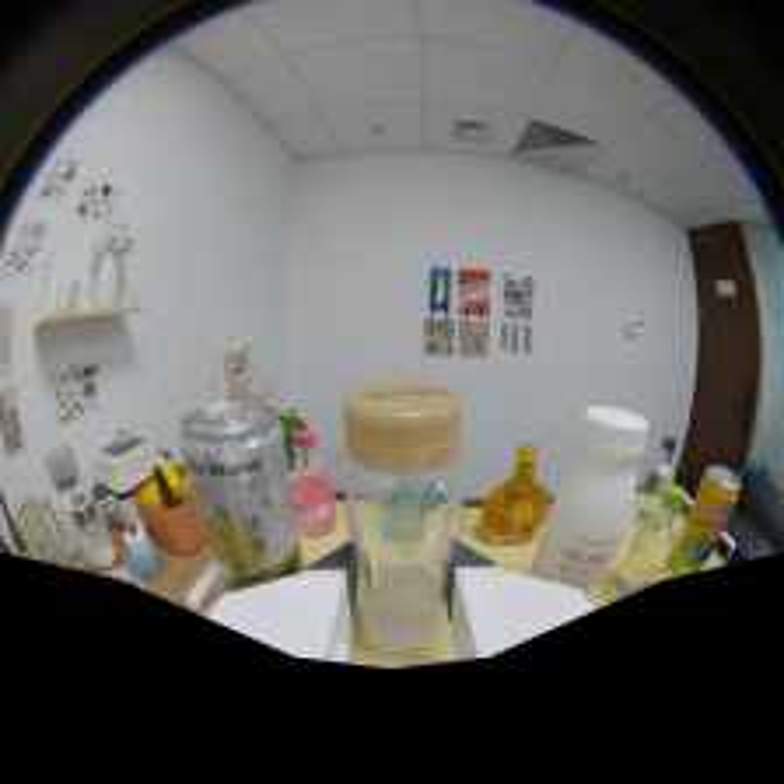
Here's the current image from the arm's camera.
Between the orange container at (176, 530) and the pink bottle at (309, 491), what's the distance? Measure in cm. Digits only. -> 54.6
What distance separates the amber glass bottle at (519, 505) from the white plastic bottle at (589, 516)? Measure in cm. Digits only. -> 12.0
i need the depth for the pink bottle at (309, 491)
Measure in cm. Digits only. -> 24.9
